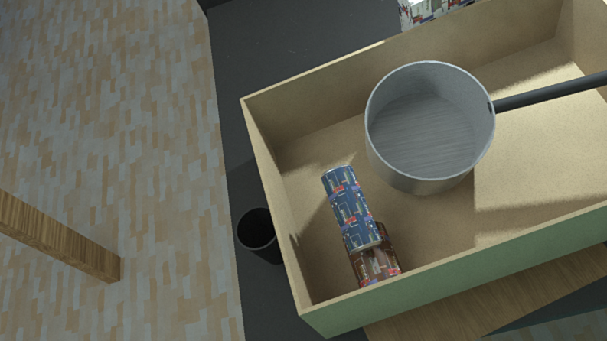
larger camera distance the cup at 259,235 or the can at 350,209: cup
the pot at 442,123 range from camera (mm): 891
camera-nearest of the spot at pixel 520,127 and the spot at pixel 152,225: spot at pixel 520,127
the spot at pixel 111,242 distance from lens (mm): 2053
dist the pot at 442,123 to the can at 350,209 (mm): 267
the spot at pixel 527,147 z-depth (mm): 874
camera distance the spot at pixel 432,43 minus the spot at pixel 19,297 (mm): -1154
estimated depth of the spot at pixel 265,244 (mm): 910
